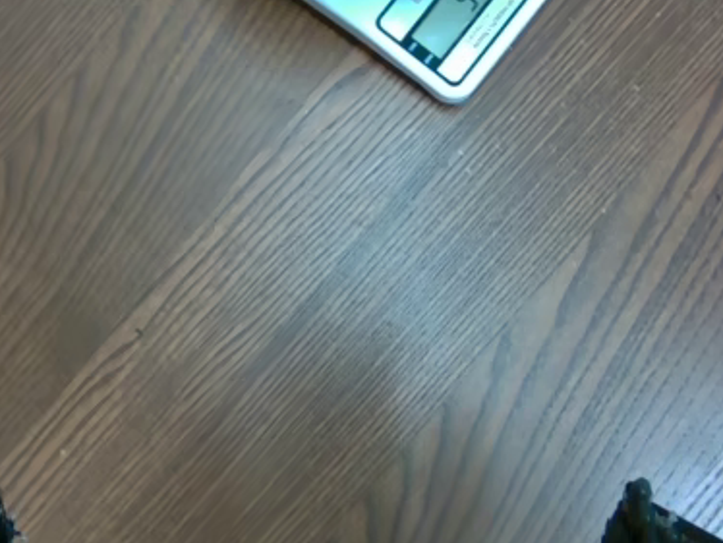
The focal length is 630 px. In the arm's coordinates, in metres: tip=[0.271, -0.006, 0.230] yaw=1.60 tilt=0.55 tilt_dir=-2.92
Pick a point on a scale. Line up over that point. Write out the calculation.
Scale: at (437, 2)
Going straight down, the gripper lands at: (362, 396)
Offset right in the image ≈ 0.039 m
Offset up in the image ≈ 0.207 m
Image right, in the arm's axes = (cos(yaw), sin(yaw)) = (cos(1.60), sin(1.60)) = (-0.029, 1.000)
Image up, in the arm's axes = (-sin(yaw), cos(yaw)) = (-1.000, -0.029)
Move = offset right × image right + offset up × image up = 0.039 × (-0.029, 1.000) + 0.207 × (-1.000, -0.029) = (-0.208, 0.033) m
Target = tip + move = (0.271, -0.006) + (-0.208, 0.033) = (0.063, 0.027) m
Length of the move = √((-0.208)² + 0.033²) = 0.211 m
Lined up before the move (within 0.02 m)? 0.211 ≥ 0.02, so no
